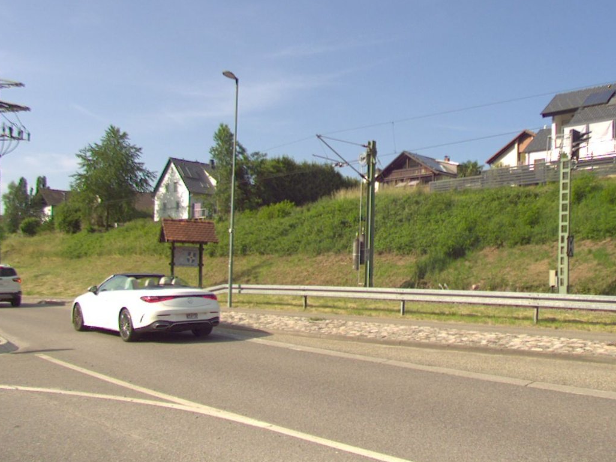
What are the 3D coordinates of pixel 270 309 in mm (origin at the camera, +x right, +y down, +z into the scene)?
(-1185, 2520, 19847)

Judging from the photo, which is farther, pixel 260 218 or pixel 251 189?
pixel 251 189

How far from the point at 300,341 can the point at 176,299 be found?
243 centimetres

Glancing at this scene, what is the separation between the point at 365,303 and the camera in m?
19.6

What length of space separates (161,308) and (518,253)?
21.8 m

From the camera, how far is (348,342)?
449 inches

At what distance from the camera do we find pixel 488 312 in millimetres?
15679

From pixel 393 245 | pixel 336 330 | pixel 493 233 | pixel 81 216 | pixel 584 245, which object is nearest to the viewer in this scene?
pixel 336 330

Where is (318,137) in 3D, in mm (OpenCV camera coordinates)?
(550, -4266, 28575)

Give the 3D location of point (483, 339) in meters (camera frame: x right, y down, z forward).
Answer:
(3.19, 1.91, 10.53)

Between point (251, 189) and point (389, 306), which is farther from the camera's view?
point (251, 189)

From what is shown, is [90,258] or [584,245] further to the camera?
[90,258]

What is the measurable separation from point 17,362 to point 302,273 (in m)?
30.1

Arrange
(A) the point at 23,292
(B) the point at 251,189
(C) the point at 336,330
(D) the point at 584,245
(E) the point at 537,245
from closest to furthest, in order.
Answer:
(C) the point at 336,330
(A) the point at 23,292
(D) the point at 584,245
(E) the point at 537,245
(B) the point at 251,189

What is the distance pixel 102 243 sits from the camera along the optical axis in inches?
2865

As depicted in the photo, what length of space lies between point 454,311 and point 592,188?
17.9m

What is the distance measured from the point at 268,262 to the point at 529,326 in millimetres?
31599

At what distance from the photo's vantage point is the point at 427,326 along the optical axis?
43.1 feet

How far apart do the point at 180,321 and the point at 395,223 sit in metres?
29.2

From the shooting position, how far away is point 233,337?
12715 millimetres

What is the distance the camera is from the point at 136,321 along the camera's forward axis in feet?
39.5

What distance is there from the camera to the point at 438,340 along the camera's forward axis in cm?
1067

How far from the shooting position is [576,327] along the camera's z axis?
12.8 m
